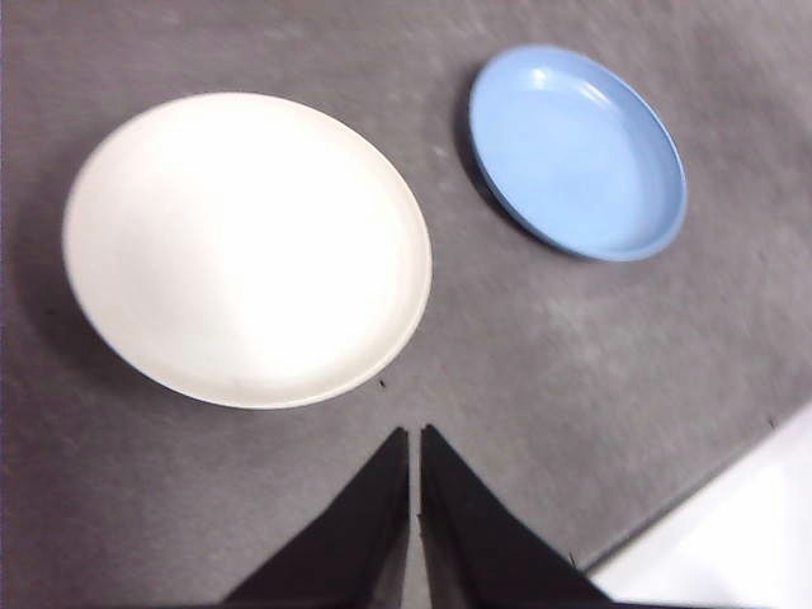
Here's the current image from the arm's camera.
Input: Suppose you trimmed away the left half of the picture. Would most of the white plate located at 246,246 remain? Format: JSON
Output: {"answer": "no"}
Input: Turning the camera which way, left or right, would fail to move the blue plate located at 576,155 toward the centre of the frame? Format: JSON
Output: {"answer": "left"}
